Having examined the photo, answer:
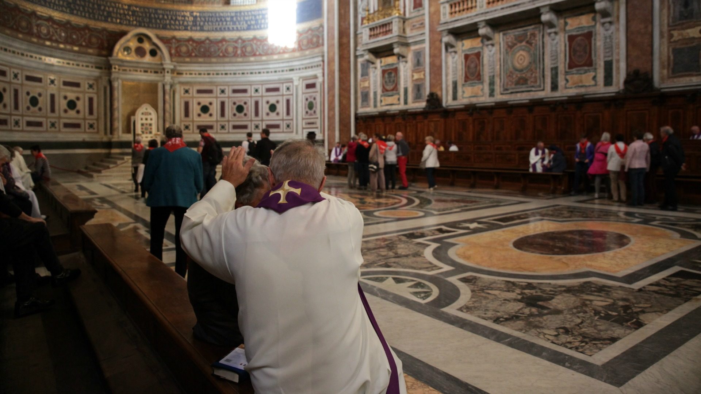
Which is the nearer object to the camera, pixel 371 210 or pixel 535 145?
pixel 371 210

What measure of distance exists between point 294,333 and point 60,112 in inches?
928

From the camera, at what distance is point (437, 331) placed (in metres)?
3.57

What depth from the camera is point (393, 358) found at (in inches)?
72.6

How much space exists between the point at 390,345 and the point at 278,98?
73.2 feet

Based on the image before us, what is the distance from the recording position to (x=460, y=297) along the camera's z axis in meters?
4.34

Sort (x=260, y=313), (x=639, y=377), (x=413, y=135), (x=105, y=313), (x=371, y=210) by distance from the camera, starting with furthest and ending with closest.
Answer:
(x=413, y=135), (x=371, y=210), (x=105, y=313), (x=639, y=377), (x=260, y=313)

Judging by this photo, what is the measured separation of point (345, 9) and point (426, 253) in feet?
56.5

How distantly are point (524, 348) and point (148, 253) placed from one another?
2.79 meters

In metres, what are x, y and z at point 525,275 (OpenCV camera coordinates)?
(1.79, 0.80, 5.01)

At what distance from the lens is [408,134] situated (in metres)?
18.2

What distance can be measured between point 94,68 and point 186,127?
4.77 m

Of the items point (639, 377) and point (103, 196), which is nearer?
point (639, 377)

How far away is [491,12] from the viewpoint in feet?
48.6

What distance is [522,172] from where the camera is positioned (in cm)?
1319

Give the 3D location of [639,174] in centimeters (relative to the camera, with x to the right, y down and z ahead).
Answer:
(598, -47, 1014)

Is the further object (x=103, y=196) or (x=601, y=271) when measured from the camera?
(x=103, y=196)

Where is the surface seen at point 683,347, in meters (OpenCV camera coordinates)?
(2.21, 1.00, 3.25)

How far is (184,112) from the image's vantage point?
24.7 metres

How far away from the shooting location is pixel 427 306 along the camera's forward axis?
4090 mm

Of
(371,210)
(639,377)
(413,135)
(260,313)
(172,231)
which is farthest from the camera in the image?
(413,135)

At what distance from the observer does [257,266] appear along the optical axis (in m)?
1.57

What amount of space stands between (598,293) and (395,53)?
15636 millimetres
